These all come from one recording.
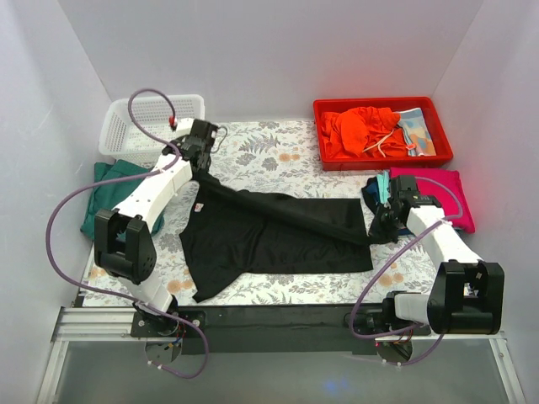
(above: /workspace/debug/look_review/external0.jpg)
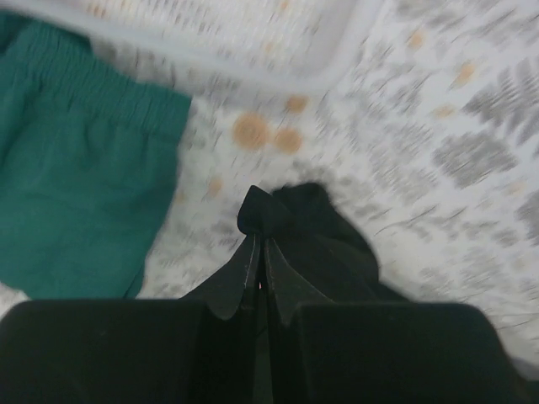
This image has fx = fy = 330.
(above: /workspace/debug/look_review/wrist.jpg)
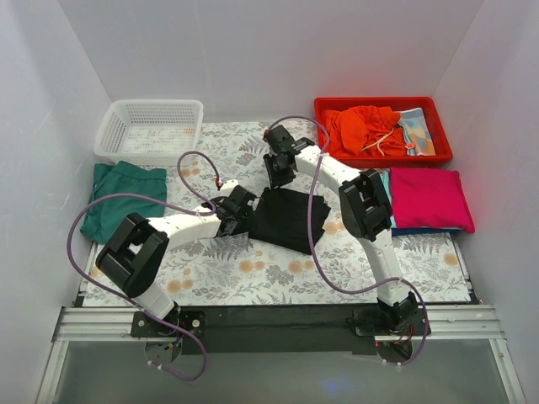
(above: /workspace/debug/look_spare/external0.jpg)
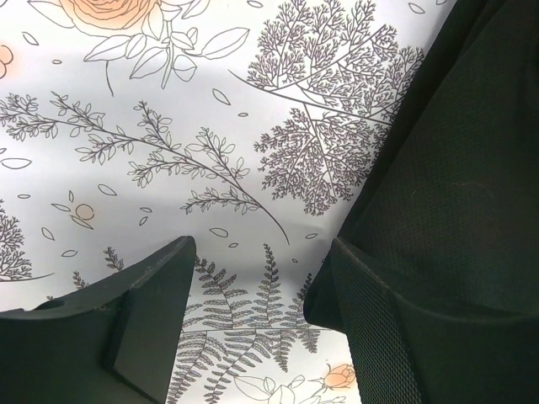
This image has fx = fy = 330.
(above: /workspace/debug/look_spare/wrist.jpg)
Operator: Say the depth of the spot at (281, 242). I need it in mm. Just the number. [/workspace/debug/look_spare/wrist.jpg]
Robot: 158
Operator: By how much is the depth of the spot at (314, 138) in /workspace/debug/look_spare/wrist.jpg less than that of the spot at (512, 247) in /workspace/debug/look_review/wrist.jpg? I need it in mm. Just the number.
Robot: 167
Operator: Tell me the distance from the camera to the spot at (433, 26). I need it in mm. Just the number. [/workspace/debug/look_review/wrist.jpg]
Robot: 324
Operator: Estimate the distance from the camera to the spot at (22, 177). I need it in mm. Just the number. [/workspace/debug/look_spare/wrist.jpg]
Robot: 134
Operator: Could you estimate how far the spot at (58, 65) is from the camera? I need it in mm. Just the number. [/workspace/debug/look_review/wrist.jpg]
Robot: 308
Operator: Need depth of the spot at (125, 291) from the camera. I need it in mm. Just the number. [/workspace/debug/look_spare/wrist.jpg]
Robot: 83
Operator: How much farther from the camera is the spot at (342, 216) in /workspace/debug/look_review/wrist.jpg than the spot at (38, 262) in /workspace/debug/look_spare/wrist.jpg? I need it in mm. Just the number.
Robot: 186
